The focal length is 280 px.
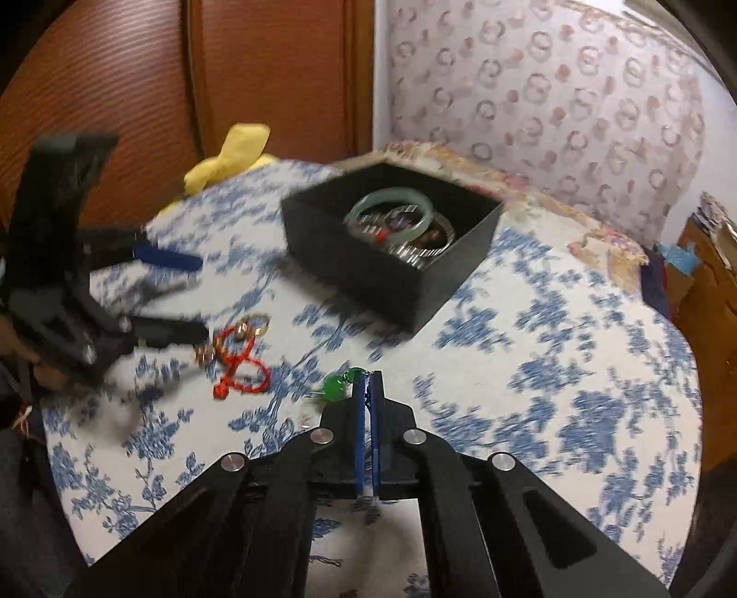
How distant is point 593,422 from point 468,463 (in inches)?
5.23

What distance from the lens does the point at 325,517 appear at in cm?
10.7

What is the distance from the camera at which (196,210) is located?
31.9cm

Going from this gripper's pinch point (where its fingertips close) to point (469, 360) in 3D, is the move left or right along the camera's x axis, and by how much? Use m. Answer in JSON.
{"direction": "right", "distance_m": 0.062}

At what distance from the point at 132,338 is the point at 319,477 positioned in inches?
4.48

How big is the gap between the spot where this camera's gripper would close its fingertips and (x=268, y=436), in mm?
62

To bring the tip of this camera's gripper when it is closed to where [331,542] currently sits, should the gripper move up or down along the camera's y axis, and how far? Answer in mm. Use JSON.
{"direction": "down", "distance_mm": 70}

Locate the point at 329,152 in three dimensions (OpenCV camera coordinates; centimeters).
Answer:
(-17.0, -70.5, 112.6)

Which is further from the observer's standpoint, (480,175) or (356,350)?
(480,175)

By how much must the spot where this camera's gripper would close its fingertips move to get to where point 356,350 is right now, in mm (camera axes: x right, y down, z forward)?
(-7, -12, 44)

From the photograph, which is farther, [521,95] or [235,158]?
[521,95]

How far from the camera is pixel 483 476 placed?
0.07 m

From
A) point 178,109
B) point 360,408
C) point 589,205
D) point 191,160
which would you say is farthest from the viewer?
point 589,205

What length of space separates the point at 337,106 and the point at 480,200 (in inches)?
45.29

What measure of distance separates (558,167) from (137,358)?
6.894 feet

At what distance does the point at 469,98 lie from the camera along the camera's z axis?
1428 mm

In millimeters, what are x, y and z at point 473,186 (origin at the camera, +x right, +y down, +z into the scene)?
(436, -508, 1025)

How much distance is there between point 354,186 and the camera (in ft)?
0.79

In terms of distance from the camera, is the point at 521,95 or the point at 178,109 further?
the point at 521,95

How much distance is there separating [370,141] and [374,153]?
1.02 meters

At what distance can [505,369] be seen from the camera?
0.16 metres

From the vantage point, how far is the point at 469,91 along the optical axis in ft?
4.57

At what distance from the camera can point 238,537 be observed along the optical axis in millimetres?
47

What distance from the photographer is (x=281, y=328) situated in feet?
0.60

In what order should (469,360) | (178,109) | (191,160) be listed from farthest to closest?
(191,160) > (178,109) > (469,360)

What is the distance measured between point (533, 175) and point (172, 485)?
6.973 ft

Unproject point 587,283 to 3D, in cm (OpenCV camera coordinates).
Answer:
(21.8, -2.6, 21.8)
